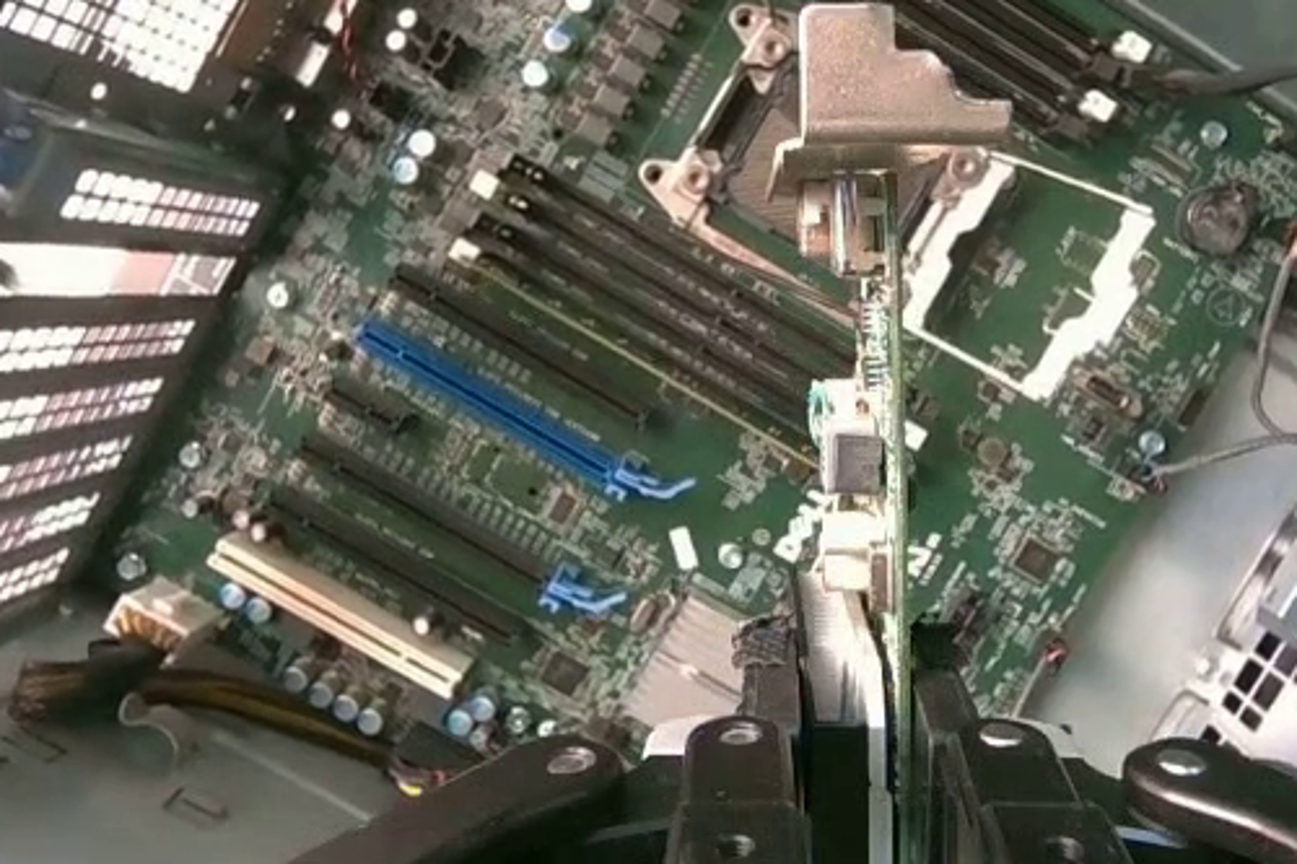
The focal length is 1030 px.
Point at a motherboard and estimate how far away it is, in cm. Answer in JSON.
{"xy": [491, 486], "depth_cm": 32.5}
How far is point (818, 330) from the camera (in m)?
0.323
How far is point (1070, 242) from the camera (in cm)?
32.5
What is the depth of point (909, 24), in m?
0.317
